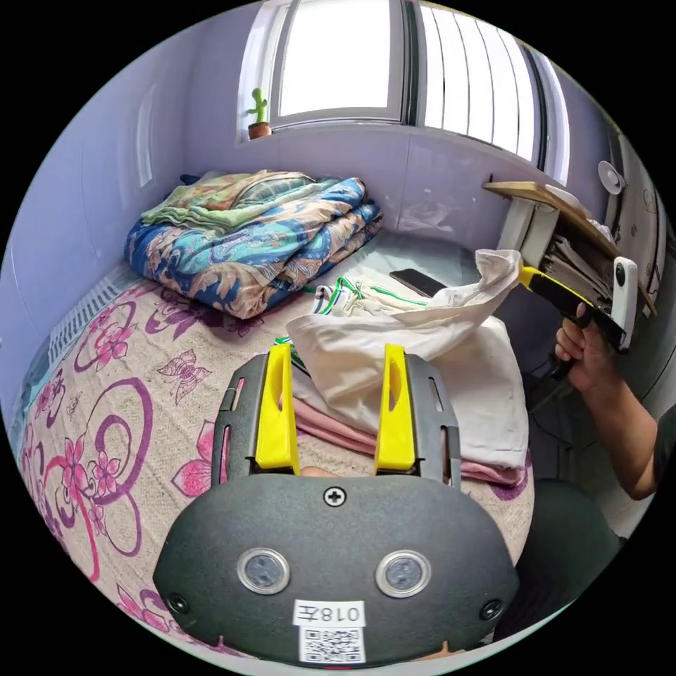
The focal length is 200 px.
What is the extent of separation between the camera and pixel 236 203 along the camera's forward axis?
1.985 feet

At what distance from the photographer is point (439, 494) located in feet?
0.14

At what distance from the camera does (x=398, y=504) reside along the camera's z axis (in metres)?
0.04

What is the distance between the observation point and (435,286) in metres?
0.72

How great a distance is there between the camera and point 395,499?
0.04m

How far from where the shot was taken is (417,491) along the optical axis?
0.149 feet
